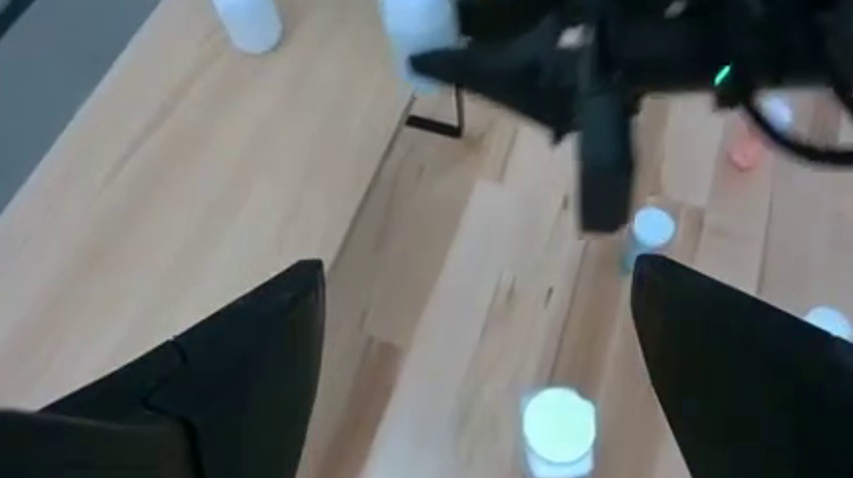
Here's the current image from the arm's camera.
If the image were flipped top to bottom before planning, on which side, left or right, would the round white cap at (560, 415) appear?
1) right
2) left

1

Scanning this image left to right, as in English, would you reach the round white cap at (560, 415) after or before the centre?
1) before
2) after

2

